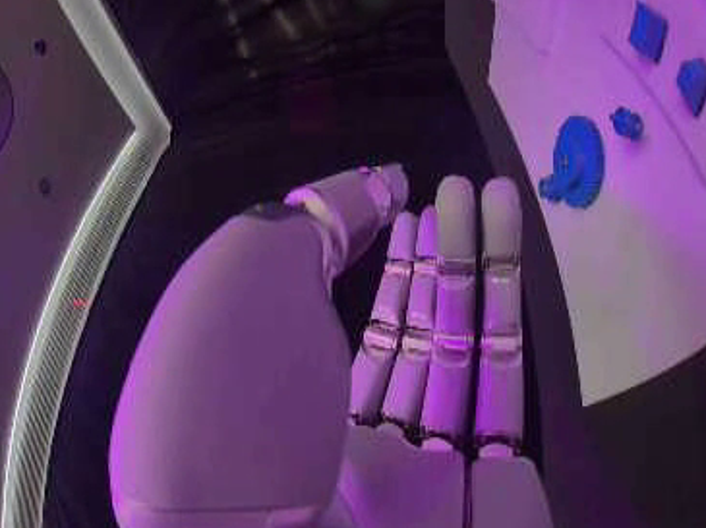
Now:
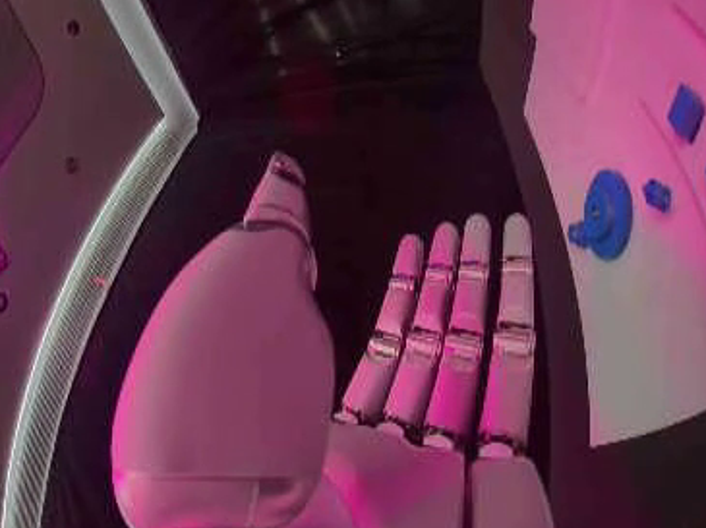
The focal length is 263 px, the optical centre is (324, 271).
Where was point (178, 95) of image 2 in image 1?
[149, 107]
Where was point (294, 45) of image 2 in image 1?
[263, 46]
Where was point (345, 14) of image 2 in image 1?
[312, 10]
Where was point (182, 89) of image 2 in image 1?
[152, 101]
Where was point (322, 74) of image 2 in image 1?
[291, 72]
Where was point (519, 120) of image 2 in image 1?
[485, 91]
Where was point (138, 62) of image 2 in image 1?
[107, 77]
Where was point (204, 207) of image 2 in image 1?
[179, 216]
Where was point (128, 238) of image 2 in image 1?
[106, 256]
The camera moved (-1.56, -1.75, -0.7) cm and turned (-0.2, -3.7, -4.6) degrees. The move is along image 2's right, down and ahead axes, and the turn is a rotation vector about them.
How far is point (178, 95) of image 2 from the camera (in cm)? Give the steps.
In image 1: (149, 107)
Lens distortion: too large to triangulate
Depth by eye ≈ 167.7 cm
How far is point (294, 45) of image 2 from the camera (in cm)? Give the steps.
In image 1: (263, 46)
Lens distortion: too large to triangulate
Depth by eye ≈ 118.6 cm
